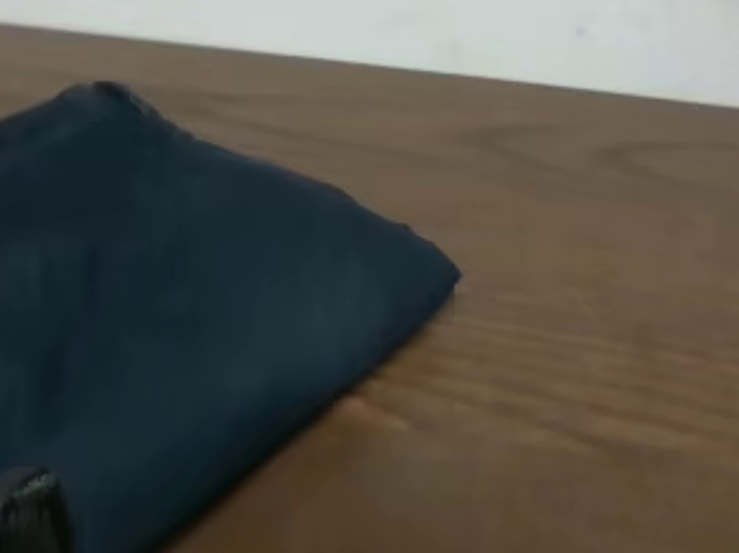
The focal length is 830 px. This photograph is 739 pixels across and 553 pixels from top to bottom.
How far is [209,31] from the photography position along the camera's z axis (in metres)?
0.618

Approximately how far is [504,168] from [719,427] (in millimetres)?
214

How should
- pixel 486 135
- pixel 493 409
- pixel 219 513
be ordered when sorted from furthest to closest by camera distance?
pixel 486 135
pixel 493 409
pixel 219 513

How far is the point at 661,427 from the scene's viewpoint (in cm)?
32.4

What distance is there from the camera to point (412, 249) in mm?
355

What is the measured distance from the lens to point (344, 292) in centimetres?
33.0

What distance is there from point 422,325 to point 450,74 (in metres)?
0.286

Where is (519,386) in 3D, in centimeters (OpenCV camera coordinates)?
(6.3, 4.5, 34.1)

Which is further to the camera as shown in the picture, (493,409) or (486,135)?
(486,135)

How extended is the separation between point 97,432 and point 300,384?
70mm

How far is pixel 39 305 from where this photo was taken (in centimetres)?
31.7

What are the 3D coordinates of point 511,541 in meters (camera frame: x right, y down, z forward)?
(0.049, 0.090, 0.283)

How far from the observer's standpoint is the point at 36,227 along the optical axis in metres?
0.353

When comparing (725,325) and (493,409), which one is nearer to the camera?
(493,409)

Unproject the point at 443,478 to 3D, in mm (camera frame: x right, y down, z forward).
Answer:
(28, 73, 304)

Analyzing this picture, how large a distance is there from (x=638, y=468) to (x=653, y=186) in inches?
8.64

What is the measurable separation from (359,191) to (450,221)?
5.6 centimetres

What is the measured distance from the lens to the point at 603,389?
1.116 ft

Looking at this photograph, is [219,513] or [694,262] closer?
[219,513]

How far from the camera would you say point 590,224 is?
0.439 meters

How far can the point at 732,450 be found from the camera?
31.4 centimetres

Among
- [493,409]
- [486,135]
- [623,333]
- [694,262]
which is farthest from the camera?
[486,135]

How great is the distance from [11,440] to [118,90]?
0.209 meters
